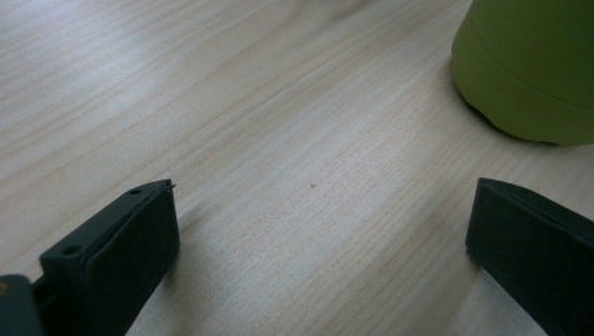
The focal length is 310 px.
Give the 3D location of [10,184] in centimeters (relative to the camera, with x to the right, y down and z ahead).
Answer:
(-10.1, 0.6, 10.7)

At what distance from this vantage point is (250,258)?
0.313 feet

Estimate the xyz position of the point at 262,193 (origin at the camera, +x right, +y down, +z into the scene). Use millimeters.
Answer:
(-12, 9, 106)

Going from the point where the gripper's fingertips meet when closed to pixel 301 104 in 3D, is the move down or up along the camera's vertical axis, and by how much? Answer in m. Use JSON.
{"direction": "up", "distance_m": 0.034}

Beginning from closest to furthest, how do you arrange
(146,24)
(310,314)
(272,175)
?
(310,314)
(272,175)
(146,24)

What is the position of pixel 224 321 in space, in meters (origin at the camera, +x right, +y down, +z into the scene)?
(-0.021, 0.044, 0.087)

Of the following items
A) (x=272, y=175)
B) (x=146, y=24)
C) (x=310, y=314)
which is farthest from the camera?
(x=146, y=24)

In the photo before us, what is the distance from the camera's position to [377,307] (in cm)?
8.9

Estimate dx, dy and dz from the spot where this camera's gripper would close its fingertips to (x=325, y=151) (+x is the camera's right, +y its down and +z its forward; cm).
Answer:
(0.1, -1.4, 0.0)

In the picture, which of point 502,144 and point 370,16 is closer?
point 502,144

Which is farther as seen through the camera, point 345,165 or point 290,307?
point 345,165

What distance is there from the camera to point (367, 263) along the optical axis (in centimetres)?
9.5

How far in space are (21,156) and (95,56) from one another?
0.053 metres

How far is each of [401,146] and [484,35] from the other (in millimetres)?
45

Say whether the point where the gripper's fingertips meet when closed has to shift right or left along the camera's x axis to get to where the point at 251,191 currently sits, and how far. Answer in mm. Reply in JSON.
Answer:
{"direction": "left", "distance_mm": 25}

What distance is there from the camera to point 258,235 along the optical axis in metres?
0.099

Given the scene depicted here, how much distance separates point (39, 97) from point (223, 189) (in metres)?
0.091

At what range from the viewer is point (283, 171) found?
4.32 inches

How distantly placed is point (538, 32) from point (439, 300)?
0.081 meters

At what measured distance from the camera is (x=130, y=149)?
11.4 centimetres

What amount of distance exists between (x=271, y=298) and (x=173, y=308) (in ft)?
0.094

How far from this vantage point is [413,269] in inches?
3.69

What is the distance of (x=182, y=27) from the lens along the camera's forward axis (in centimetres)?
14.6

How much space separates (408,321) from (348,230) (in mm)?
31

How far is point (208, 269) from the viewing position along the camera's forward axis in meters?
0.094

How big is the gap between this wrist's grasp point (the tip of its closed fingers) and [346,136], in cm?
2.2
